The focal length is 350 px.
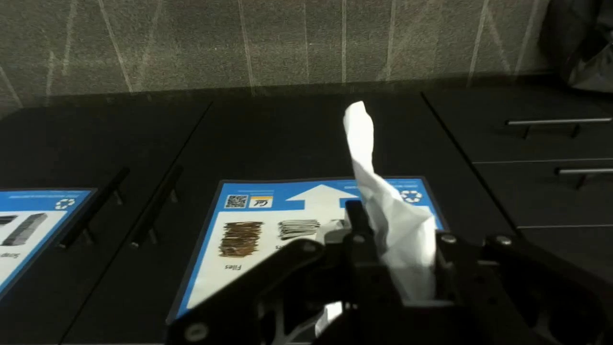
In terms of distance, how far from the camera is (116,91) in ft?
2.89

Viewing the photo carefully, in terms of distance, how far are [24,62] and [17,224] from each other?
60.4 centimetres

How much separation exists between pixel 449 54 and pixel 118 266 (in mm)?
795

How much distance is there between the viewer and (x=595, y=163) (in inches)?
19.84

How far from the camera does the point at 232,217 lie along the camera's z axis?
44.0 centimetres

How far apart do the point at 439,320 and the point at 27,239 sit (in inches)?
19.65

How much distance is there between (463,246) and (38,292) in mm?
416

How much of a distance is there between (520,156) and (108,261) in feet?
1.88

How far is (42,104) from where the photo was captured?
2.959ft

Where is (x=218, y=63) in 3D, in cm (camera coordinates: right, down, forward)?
(-21.5, -26.5, 83.8)

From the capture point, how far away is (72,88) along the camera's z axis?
878mm

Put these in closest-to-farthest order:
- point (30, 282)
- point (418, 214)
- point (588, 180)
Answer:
point (418, 214)
point (30, 282)
point (588, 180)

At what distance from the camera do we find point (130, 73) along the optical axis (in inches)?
33.63

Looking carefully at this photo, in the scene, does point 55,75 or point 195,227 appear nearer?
point 195,227

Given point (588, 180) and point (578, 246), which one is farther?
point (588, 180)

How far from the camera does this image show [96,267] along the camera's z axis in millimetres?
381

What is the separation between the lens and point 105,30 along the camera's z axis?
0.80 meters

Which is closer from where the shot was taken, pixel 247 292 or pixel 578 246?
pixel 247 292

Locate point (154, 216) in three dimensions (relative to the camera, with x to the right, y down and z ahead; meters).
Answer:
(-0.177, 0.048, 0.406)

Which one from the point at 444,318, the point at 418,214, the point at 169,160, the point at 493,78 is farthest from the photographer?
the point at 493,78

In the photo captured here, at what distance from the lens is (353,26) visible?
79.2cm

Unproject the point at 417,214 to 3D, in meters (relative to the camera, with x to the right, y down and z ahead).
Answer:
(0.039, 0.014, 0.126)
